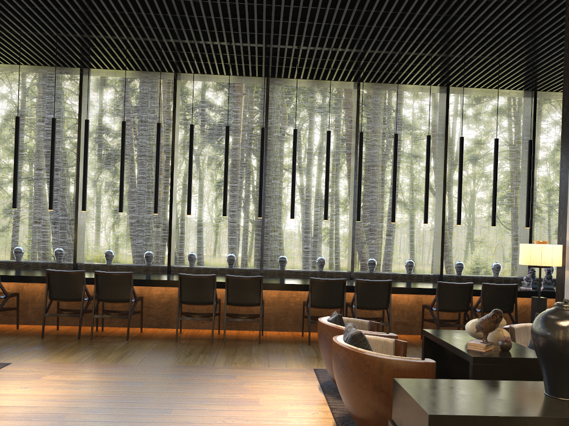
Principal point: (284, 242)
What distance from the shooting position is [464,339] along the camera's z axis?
3968 millimetres

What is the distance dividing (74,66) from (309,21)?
4.07 metres

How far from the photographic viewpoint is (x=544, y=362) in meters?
2.47

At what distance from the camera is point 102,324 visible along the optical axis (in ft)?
21.1

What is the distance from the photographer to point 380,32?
6.73 metres

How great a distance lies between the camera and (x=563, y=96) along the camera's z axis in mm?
4979

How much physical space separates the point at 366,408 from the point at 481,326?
1.11m

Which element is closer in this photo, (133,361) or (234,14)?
(133,361)

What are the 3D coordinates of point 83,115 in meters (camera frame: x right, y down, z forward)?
(-3.26, -2.06, 7.99)

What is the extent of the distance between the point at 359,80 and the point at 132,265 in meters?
4.80

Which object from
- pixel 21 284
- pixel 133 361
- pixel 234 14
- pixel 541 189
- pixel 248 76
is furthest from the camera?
pixel 541 189

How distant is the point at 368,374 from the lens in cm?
303

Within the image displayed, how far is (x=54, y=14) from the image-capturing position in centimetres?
602

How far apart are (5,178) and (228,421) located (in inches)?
821

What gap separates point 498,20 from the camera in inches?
230

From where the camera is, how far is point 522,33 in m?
6.06

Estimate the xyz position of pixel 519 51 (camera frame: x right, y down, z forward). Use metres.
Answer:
(3.21, -2.60, 6.72)

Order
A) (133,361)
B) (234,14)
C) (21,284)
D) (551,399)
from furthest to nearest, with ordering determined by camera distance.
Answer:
(21,284) > (234,14) > (133,361) > (551,399)

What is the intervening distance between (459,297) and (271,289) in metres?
2.41

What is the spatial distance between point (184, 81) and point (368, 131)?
14.4 meters

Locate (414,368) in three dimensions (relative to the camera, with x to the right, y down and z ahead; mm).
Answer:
(786, 767, 2978)

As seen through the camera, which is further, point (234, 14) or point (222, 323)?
point (222, 323)

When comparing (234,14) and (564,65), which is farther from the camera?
(234,14)
